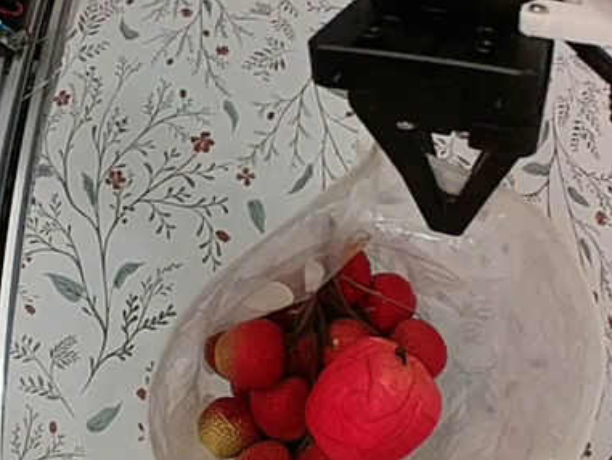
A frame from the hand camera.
(1) Quick one: depth of the point at (76, 2) in mm?
Solution: 460
(2) Which is farther away in this picture, the point at (32, 195) or the point at (596, 151)?
Solution: point at (596, 151)
(3) How far does the point at (468, 78) lie from the point of view of this shot in mm?
Solution: 135
(4) Give me the range from the camera to the point at (63, 415). In mm, please.
Solution: 342
(5) the camera and the point at (204, 417) less than 200 millimeters apart?
Solution: No.
